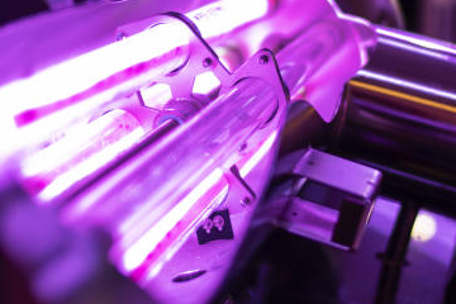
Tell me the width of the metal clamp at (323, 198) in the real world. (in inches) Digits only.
3.1

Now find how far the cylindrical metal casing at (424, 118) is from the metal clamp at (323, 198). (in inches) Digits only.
6.3

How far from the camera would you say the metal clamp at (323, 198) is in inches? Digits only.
35.2

